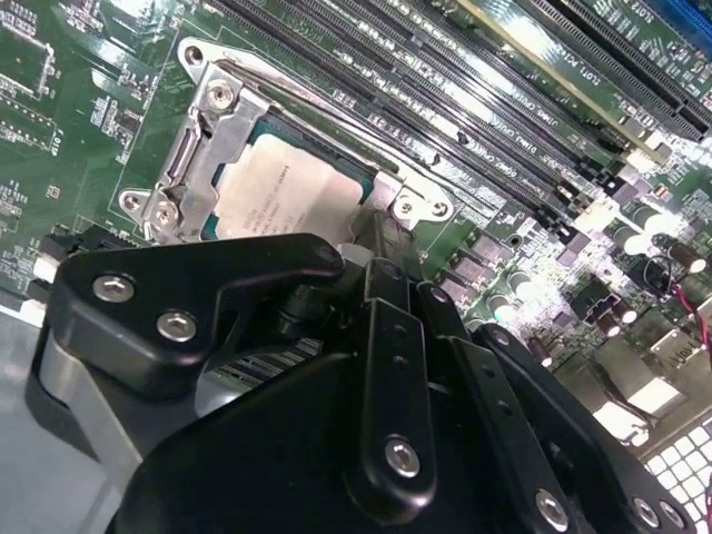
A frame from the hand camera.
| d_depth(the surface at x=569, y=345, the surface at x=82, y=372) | 124mm |
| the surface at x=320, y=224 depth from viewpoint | 155mm |
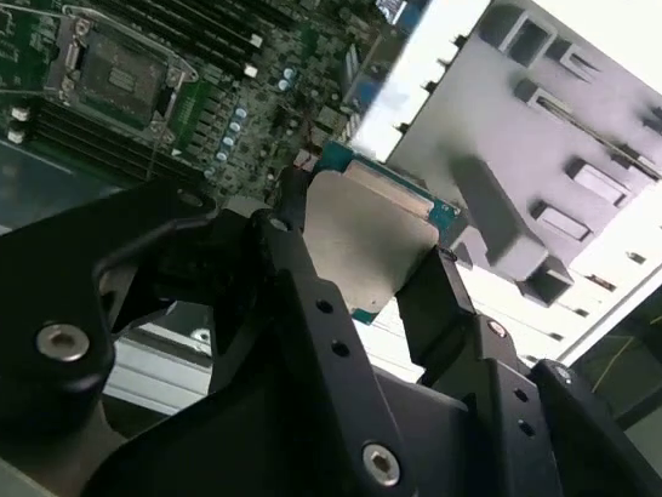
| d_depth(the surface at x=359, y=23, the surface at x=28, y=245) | 236mm |
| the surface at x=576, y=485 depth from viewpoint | 94mm |
